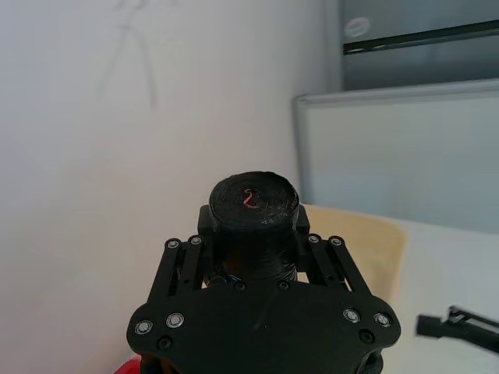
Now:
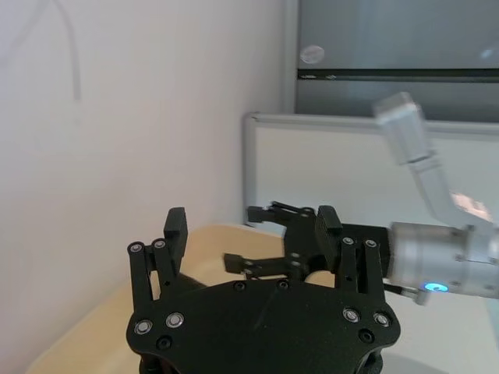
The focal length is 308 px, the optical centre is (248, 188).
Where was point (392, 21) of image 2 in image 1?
out of view
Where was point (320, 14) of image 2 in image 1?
out of view
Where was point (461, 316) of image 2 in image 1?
out of view
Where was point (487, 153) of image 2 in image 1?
out of view
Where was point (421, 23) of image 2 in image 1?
out of view
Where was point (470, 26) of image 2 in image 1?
out of view
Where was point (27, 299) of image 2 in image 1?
hidden
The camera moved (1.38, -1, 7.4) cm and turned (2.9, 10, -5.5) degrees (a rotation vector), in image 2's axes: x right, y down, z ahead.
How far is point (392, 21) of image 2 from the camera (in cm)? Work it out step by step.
Same point in image 1: out of view, so can't triangulate
Depth ~ 97.7 cm
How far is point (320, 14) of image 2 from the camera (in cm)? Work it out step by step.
Same point in image 1: out of view, so can't triangulate
Depth ~ 103.6 cm
